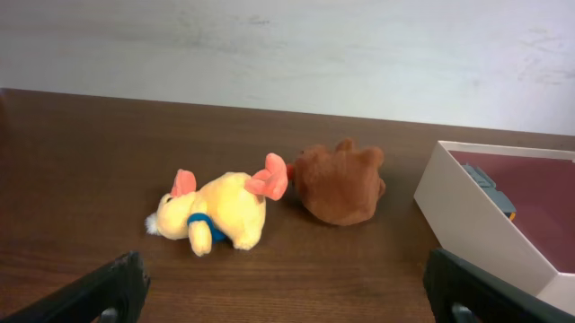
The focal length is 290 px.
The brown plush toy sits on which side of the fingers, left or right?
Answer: right
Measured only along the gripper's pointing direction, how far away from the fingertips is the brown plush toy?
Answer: 212 millimeters
